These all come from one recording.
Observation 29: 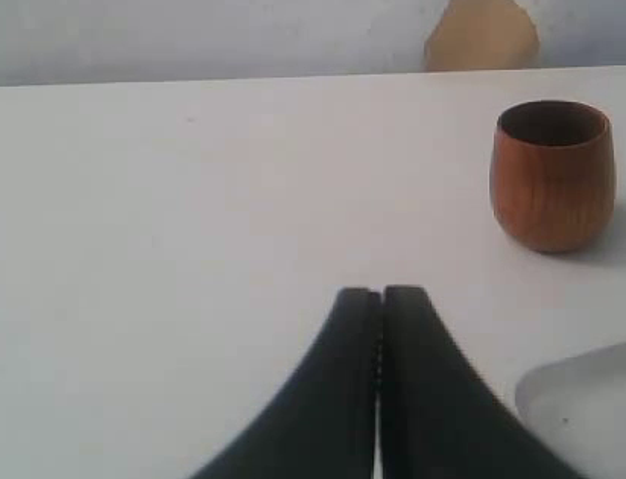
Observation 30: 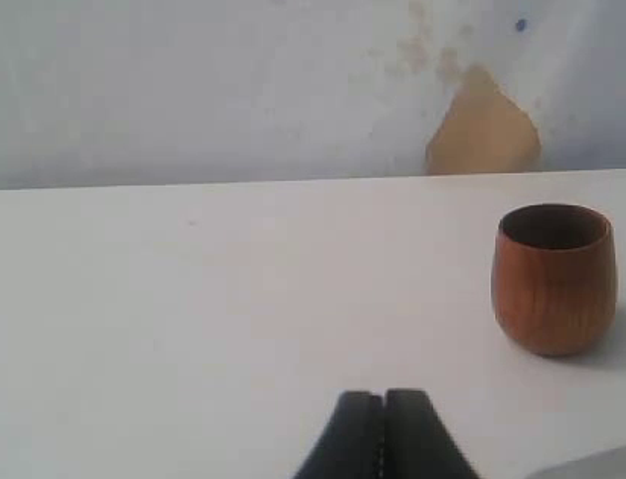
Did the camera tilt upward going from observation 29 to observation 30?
yes

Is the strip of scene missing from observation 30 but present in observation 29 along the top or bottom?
bottom

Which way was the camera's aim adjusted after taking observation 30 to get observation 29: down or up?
down

